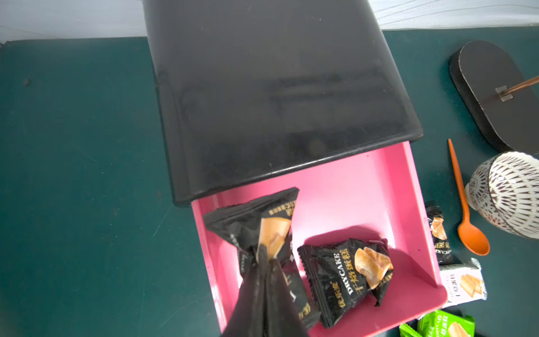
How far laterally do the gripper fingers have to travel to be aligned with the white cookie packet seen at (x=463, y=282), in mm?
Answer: Right: 286mm.
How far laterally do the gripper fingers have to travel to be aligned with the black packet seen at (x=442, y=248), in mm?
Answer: Right: 264mm.
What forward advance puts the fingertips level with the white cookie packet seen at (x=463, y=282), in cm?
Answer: 10.9cm.
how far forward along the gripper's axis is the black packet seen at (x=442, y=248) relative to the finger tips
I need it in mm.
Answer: 136mm.
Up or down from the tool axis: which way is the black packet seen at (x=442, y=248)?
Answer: Down.
